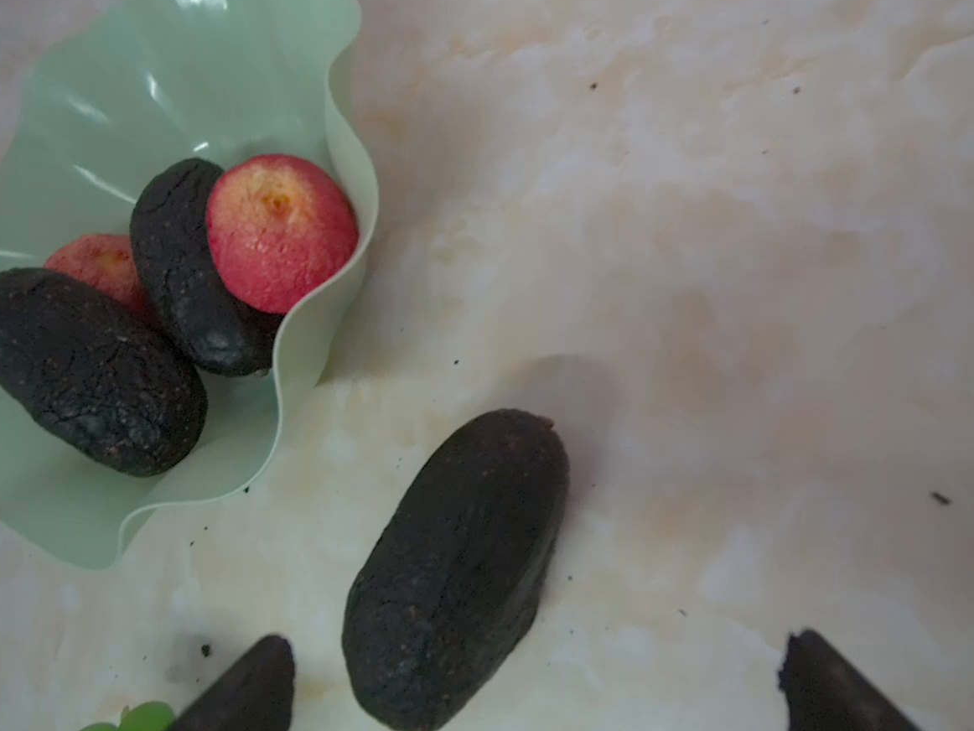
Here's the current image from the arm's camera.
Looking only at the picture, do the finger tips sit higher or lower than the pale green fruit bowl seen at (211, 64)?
Lower
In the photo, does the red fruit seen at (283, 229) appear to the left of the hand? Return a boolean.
True
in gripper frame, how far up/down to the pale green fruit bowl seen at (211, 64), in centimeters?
7.8 centimeters up
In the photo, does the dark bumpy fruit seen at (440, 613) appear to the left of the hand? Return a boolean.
True
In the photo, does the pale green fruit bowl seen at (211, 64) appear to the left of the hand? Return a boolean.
True
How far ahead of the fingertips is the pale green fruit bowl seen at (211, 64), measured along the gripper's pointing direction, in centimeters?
Around 22.2 centimeters
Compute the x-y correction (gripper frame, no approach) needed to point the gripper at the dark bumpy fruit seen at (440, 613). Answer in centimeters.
2.3 centimeters left / 4.1 centimeters down
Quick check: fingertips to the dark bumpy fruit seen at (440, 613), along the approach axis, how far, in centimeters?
Around 4.4 centimeters
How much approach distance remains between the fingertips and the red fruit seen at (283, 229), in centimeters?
Around 12.4 centimeters
